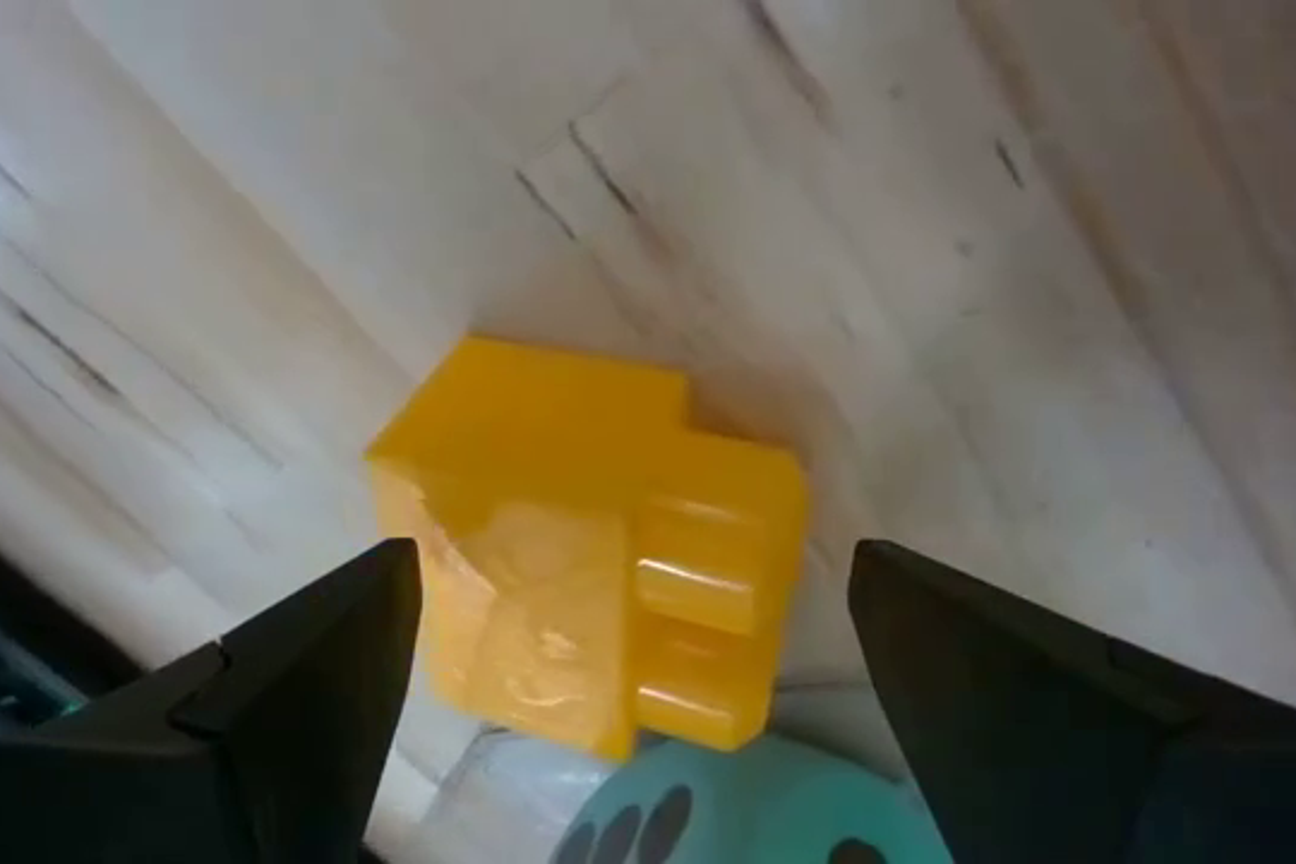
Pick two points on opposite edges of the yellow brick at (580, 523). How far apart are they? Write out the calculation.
Physical size ≈ 6.2 cm
Opposite edges: (532, 735), (618, 361)
Apparent size = √((618 - 532)² + (735 - 361)²) = 384 px
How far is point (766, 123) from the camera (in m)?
0.087
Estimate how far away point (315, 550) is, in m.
0.188
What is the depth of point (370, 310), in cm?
12.9
